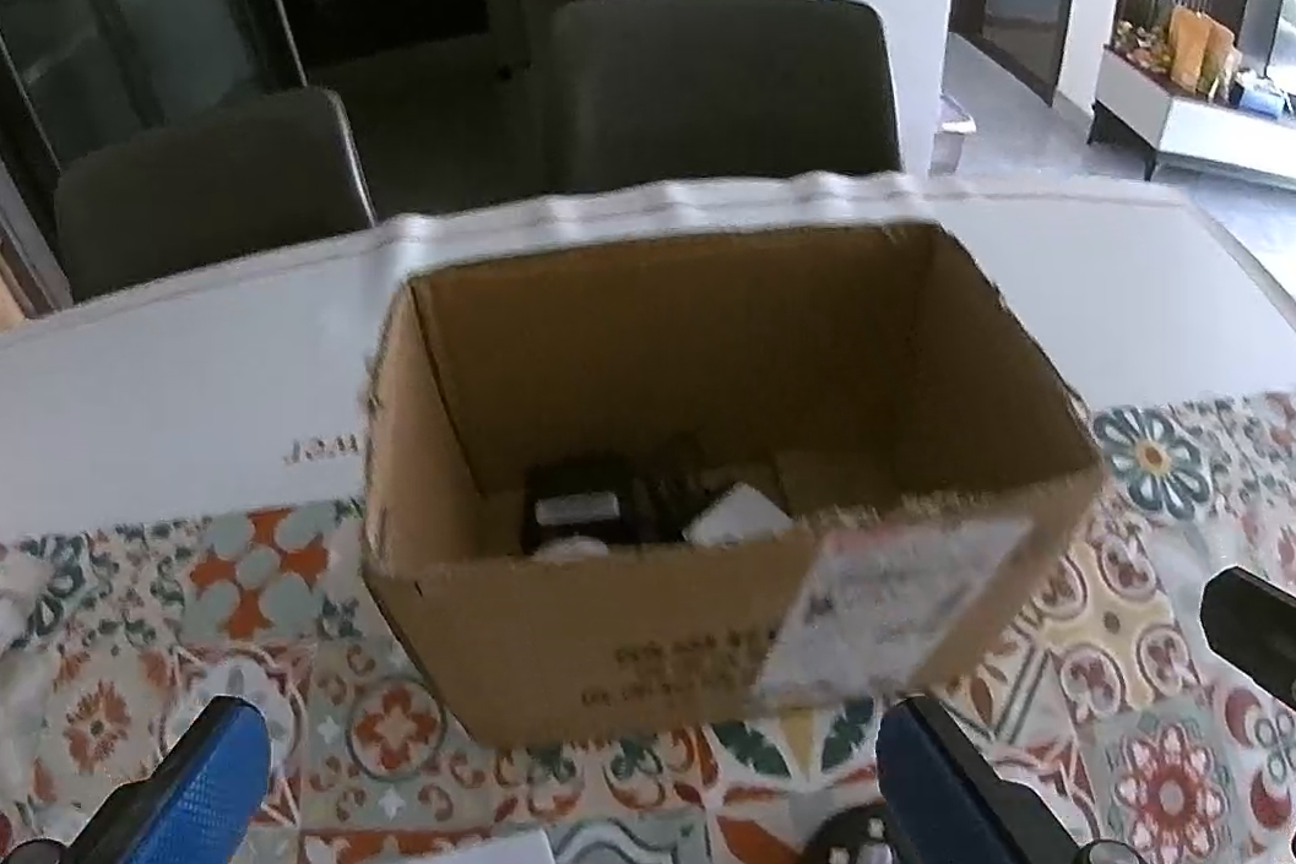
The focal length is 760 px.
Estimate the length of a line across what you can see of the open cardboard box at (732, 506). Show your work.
True span ≈ 20.0 cm
Endpoints: (692, 235), (763, 715)
Apparent span = √((763 - 692)² + (715 - 235)²) = 485 px
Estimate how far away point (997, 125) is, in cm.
214.6
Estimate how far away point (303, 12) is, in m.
2.62
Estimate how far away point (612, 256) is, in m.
0.29
